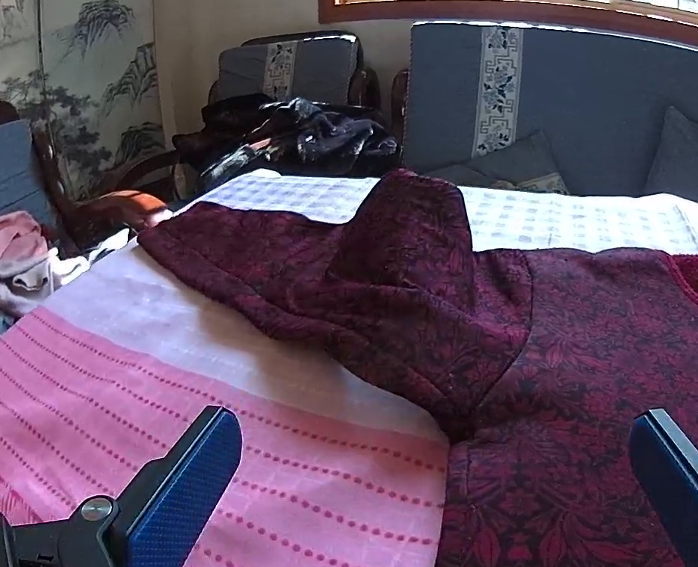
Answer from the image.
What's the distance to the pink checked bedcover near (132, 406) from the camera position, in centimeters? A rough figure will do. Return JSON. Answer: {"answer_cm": 25}
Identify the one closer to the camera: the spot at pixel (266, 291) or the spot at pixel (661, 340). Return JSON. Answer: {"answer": "spot at pixel (661, 340)"}
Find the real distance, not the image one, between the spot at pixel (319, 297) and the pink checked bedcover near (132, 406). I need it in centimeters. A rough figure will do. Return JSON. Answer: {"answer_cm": 13}
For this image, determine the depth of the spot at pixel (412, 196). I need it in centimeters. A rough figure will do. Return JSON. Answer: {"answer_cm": 31}
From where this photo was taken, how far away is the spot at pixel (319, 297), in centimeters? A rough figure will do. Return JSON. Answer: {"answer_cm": 28}
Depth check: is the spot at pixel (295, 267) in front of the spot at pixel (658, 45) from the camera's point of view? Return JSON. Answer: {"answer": true}
